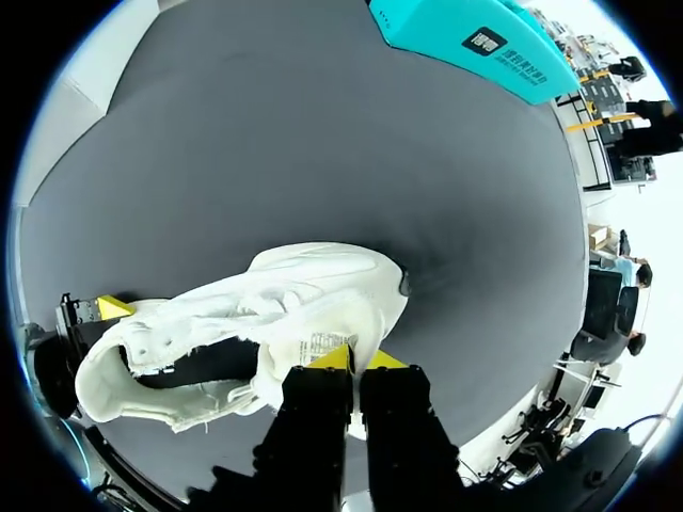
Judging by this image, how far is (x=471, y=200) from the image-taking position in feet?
0.783

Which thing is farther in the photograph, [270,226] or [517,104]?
[517,104]

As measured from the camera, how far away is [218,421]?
167 mm

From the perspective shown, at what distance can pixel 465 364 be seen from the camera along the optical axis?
0.845ft

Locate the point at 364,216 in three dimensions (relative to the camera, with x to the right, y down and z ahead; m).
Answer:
(0.006, -0.042, 0.201)

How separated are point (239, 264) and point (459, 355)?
27.2 cm

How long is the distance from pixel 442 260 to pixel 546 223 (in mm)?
285

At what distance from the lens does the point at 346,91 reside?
0.185 meters

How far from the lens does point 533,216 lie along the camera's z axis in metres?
0.287

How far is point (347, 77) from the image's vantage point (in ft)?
0.603

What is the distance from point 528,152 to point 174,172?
516mm

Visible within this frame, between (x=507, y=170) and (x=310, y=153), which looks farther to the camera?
(x=507, y=170)

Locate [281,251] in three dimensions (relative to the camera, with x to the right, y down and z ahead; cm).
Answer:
(-6.1, -0.9, 17.2)

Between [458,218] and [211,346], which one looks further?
[458,218]

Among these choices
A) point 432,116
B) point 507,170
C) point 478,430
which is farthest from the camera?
point 478,430

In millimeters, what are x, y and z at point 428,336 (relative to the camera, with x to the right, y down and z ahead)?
(79, 82, 232)

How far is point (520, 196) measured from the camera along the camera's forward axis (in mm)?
273

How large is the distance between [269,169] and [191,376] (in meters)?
0.214

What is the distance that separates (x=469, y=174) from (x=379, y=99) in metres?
0.138

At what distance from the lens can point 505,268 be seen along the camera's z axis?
0.873 feet

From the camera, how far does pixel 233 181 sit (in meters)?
0.164

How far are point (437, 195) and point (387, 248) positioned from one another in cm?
8.2

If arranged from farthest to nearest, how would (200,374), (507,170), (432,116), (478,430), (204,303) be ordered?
(478,430), (507,170), (432,116), (200,374), (204,303)
